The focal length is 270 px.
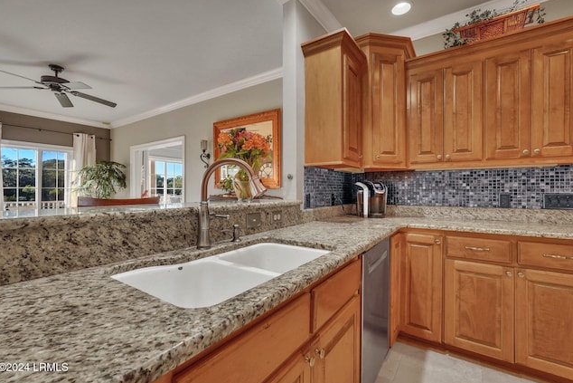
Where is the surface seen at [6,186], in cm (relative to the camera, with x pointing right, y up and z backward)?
(-483, 8, -468)

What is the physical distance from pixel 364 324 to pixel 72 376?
123 centimetres

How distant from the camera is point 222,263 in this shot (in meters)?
1.09

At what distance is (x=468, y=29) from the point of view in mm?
2036

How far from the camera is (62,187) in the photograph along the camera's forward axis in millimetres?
5418

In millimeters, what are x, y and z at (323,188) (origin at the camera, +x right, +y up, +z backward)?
(311, 24, -2316)

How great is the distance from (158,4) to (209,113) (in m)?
2.00

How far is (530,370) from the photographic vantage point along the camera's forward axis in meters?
1.64

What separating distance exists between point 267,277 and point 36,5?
118 inches

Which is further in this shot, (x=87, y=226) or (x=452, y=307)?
(x=452, y=307)

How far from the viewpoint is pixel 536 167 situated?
2.03 meters

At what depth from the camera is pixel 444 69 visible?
2158 millimetres

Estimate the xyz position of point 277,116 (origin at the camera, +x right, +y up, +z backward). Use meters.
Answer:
(-0.11, 0.94, -3.41)

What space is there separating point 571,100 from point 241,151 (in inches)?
84.6

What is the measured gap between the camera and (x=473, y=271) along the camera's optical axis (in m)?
1.75

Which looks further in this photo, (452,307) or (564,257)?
(452,307)

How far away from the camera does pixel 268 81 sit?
141 inches

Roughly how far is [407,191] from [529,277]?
1.12 m

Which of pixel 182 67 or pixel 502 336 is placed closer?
pixel 502 336

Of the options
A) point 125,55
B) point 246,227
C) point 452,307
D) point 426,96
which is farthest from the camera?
point 125,55

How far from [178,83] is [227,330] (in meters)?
4.04

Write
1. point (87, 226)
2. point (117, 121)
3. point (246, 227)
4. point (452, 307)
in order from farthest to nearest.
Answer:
point (117, 121) → point (452, 307) → point (246, 227) → point (87, 226)

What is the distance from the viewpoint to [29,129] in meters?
4.91
